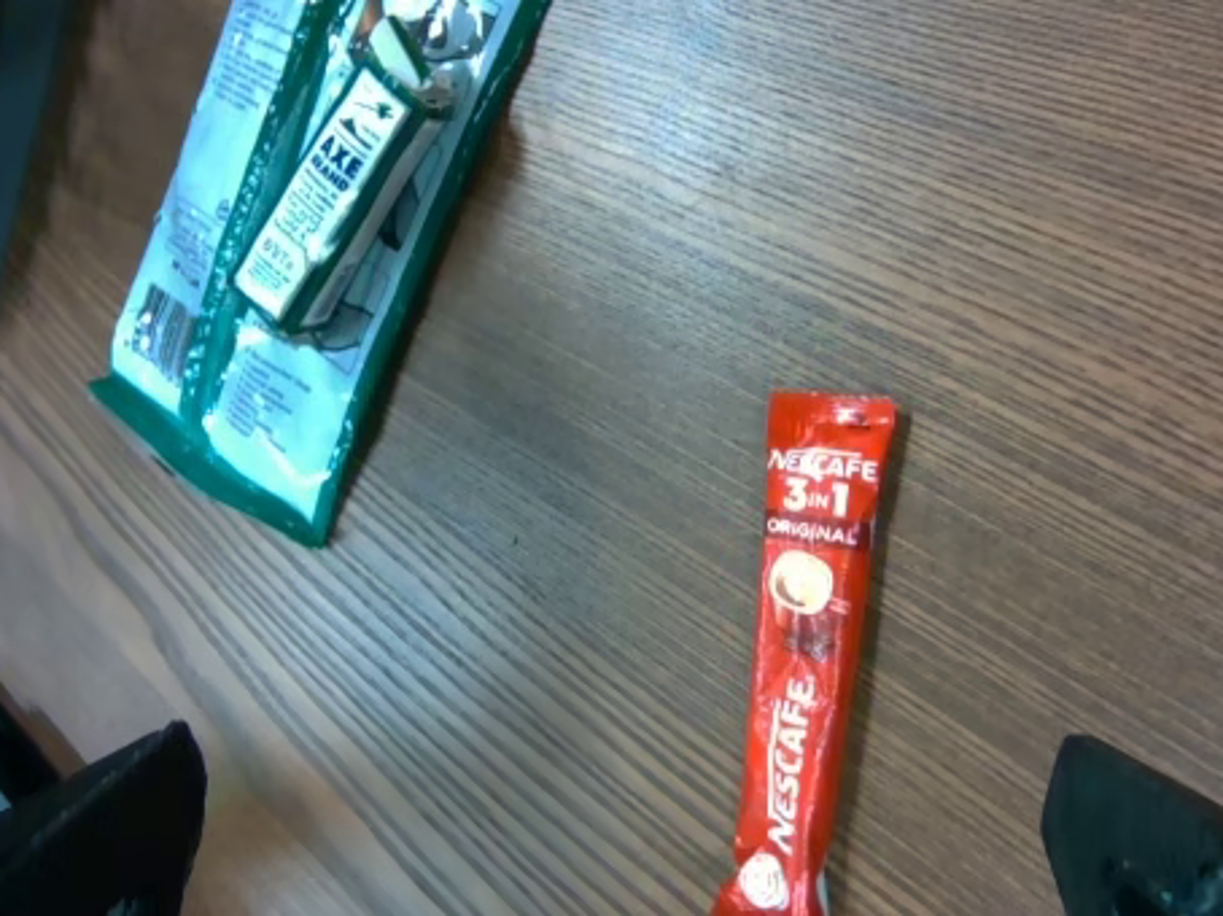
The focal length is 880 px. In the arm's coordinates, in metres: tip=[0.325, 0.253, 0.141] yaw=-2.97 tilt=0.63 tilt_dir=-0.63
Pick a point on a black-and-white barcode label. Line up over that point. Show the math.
Black-and-white barcode label: at (162, 319)
Where the gripper would land: (887, 597)
Gap right in the picture ≈ -0.281 m
Gap up in the picture ≈ 0.090 m
Picture right, in the arm's axes = (cos(yaw), sin(yaw)) = (cos(-2.97), sin(-2.97)) = (-0.985, -0.171)
Picture up, in the arm's axes = (-sin(yaw), cos(yaw)) = (0.171, -0.985)
Move = gap right × picture right + gap up × picture up = -0.281 × (-0.985, -0.171) + 0.090 × (0.171, -0.985) = (0.292, -0.041) m
Goal = tip + move = (0.325, 0.253) + (0.292, -0.041) = (0.617, 0.212) m
Distance to move = √(0.292² + (-0.041)²) = 0.295 m
Lined up already (within 0.02 m)? 0.295 ≥ 0.02, so no
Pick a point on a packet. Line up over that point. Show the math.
Packet: at (828, 440)
Where the gripper would land: (887, 597)
Gap right in the picture ≈ -0.014 m
Gap up in the picture ≈ 0.041 m
Picture right, in the arm's axes = (cos(yaw), sin(yaw)) = (cos(-2.97), sin(-2.97)) = (-0.985, -0.171)
Picture up, in the arm's axes = (-sin(yaw), cos(yaw)) = (0.171, -0.985)
Move = gap right × picture right + gap up × picture up = -0.014 × (-0.985, -0.171) + 0.041 × (0.171, -0.985) = (0.021, -0.038) m
Goal = tip + move = (0.325, 0.253) + (0.021, -0.038) = (0.346, 0.215) m
Distance to move = √(0.021² + (-0.038)²) = 0.043 m
Lined up already (within 0.02 m)? 0.043 ≥ 0.02, so no
